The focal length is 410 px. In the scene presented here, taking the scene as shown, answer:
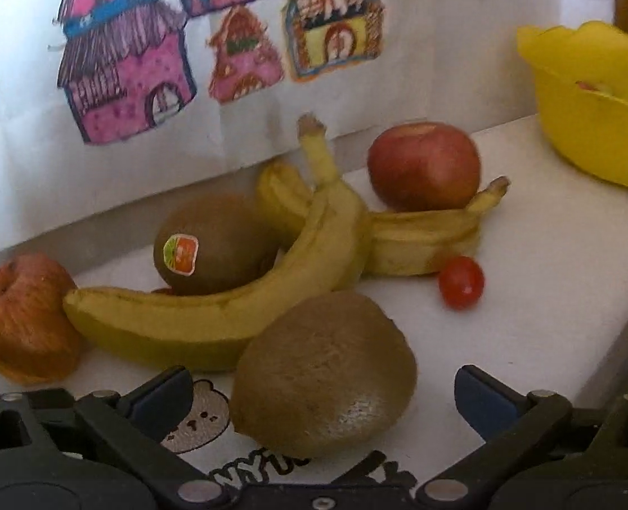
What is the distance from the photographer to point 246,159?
0.885 feet

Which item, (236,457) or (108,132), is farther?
(108,132)

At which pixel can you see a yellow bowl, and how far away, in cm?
[623,106], 21.6 cm

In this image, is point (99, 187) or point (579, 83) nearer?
point (99, 187)

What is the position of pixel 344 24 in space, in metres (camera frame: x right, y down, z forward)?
(0.020, -0.159, 0.259)

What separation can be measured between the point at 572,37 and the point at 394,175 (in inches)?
11.48

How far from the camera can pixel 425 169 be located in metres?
0.23

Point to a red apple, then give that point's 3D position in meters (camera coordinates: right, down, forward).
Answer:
(423,165), at (0.063, -0.052, 0.235)

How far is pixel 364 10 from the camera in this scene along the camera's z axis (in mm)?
261

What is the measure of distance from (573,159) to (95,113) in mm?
355

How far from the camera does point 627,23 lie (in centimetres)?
30.4

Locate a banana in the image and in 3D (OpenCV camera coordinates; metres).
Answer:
(218,317), at (-0.039, 0.025, 0.167)

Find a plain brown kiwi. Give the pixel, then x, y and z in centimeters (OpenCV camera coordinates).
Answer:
[321,372], at (0.2, 3.7, 12.9)

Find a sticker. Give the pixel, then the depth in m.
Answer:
(181, 254), 0.192 m

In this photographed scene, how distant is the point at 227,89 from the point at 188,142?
0.130 feet

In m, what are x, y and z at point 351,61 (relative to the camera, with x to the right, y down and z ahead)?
(0.026, -0.138, 0.277)

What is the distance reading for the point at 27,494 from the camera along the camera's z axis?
0.04 m

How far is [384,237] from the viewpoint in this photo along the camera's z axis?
0.691ft

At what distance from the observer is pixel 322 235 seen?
18.5 centimetres

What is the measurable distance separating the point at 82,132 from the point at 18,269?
0.09m

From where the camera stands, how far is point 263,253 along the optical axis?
0.653 ft

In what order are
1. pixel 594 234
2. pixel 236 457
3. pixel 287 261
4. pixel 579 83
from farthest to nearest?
1. pixel 579 83
2. pixel 594 234
3. pixel 287 261
4. pixel 236 457

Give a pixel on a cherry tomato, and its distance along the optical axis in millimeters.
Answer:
[460,282], 194 millimeters
